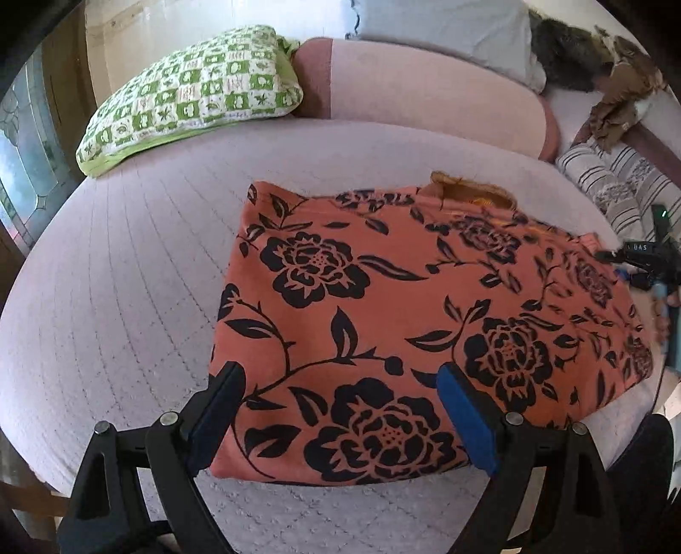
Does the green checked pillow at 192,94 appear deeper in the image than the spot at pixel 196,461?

yes

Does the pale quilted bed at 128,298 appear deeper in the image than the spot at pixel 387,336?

yes

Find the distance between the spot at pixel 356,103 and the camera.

Estimated at 52.4 cm.

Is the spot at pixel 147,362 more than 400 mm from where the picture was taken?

no

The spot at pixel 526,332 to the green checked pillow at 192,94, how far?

Estimated: 62.3 cm.

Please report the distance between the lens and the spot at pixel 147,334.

I'd say 17.4 cm.

